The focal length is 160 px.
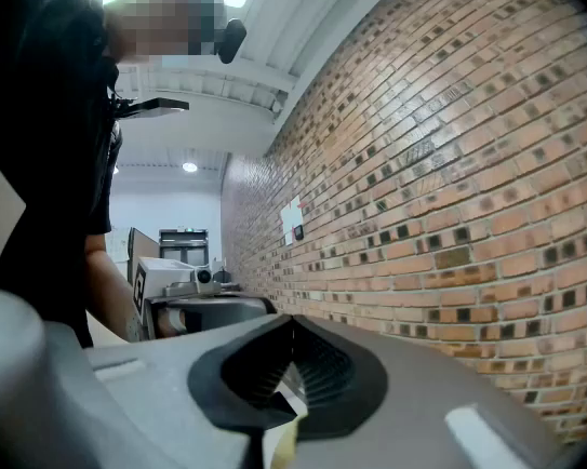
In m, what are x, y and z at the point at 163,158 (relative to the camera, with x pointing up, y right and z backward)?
(2.443, -4.127, -4.127)

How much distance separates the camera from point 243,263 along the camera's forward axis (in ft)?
8.38

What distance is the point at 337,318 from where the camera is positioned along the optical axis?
80.8cm

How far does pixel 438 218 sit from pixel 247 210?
2229mm

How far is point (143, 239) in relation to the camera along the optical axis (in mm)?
1852

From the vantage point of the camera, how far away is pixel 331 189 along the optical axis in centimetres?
85.3

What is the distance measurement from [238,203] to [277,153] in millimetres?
1672

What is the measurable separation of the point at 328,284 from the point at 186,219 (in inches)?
217.84

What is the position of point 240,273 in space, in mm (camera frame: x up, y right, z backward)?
(-713, -956, -2824)

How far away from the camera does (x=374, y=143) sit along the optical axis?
607 mm

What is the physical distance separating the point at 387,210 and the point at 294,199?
0.71 m

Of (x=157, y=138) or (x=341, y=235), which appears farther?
(x=157, y=138)

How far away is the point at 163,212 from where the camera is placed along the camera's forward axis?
4.59 m

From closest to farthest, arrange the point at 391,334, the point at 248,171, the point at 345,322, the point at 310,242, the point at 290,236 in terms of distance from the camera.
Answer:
1. the point at 391,334
2. the point at 345,322
3. the point at 310,242
4. the point at 290,236
5. the point at 248,171

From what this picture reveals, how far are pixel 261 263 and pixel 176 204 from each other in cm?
480.1

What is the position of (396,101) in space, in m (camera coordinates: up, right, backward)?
(0.538, 0.412, -0.485)

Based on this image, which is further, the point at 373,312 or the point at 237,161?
the point at 237,161

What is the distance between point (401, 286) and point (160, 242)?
6254mm

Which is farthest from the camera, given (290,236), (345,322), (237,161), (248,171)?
(237,161)

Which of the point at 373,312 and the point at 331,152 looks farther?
the point at 331,152

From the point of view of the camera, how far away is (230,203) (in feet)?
11.70

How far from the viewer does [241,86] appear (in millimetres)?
1205

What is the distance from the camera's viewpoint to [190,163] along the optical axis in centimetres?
453.5
